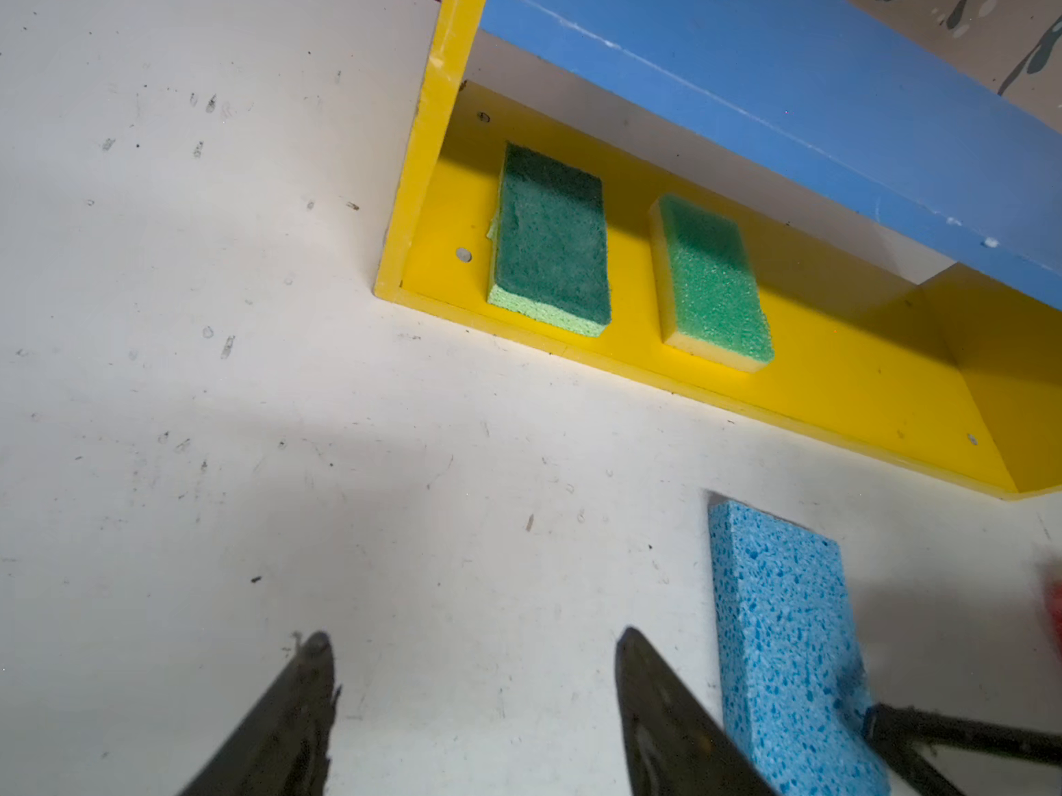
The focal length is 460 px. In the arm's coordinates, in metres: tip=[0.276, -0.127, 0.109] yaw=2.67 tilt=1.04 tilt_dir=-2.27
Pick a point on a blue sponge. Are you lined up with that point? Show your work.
Blue sponge: at (797, 699)
Where the gripper would land if lowered straight down: (381, 660)
Gap right in the picture ≈ 0.192 m
Gap up in the picture ≈ -0.015 m
Picture right, in the arm's axes = (cos(yaw), sin(yaw)) = (cos(2.67), sin(2.67)) = (-0.891, 0.454)
Picture up, in the arm's axes = (-sin(yaw), cos(yaw)) = (-0.454, -0.891)
Move = gap right · picture right + gap up · picture up = 0.192 · (-0.891, 0.454) + (-0.015) · (-0.454, -0.891) = (-0.164, 0.101) m
New position = tip + move = (0.276, -0.127) + (-0.164, 0.101) = (0.112, -0.026) m
Distance to move = √((-0.164)² + 0.101²) = 0.193 m
Lined up (within 0.02 m)? 0.193 ≥ 0.02, so no
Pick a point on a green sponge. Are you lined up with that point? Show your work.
Green sponge: at (550, 228)
Where the gripper would land if lowered straight down: (381, 660)
Gap right in the picture ≈ 0.073 m
Gap up in the picture ≈ 0.207 m
Picture right, in the arm's axes = (cos(yaw), sin(yaw)) = (cos(2.67), sin(2.67)) = (-0.891, 0.454)
Picture up, in the arm's axes = (-sin(yaw), cos(yaw)) = (-0.454, -0.891)
Move = gap right · picture right + gap up · picture up = 0.073 · (-0.891, 0.454) + 0.207 · (-0.454, -0.891) = (-0.159, -0.151) m
New position = tip + move = (0.276, -0.127) + (-0.159, -0.151) = (0.117, -0.278) m
Distance to move = √((-0.159)² + (-0.151)²) = 0.219 m
Lined up (within 0.02 m)? 0.219 ≥ 0.02, so no
